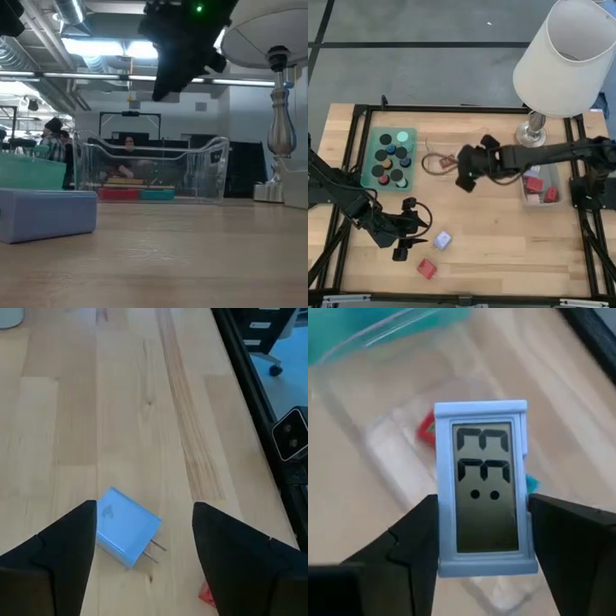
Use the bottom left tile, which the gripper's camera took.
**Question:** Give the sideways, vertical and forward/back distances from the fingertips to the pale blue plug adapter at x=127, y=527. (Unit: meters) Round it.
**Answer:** 0.00 metres left, 0.07 metres down, 0.10 metres forward

